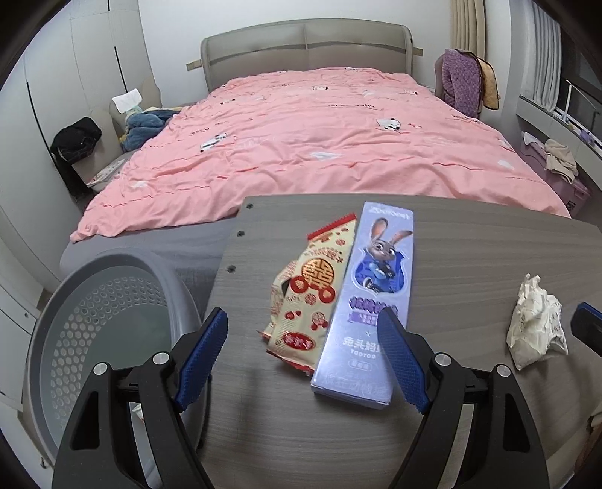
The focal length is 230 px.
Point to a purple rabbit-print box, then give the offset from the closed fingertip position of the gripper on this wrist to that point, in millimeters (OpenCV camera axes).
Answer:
(373, 297), offset (43, -10, 2)

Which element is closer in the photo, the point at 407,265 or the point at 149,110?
the point at 407,265

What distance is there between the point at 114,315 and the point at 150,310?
0.206 feet

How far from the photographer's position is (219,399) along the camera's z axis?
12.7 centimetres

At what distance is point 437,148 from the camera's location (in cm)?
50.3

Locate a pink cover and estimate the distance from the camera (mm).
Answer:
[320,139], 568 mm

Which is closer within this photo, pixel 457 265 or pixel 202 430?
pixel 202 430

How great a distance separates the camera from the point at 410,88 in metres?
1.136

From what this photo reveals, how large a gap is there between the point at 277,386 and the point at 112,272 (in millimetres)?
230

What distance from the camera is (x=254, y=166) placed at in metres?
0.480

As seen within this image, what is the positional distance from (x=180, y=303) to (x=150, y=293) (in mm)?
124

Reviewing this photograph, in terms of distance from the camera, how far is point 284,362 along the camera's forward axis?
143 mm

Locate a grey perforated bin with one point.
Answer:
(98, 324)

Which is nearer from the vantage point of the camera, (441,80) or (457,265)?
(457,265)

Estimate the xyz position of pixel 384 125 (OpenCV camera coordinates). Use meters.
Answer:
(0.261, -0.417, 0.619)

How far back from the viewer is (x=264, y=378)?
137 millimetres

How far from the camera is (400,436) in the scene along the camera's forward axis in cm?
10.2

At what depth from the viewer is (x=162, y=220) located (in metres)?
0.450

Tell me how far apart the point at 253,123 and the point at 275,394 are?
0.812 m

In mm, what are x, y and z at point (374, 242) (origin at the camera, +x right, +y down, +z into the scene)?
(51, -10, 159)
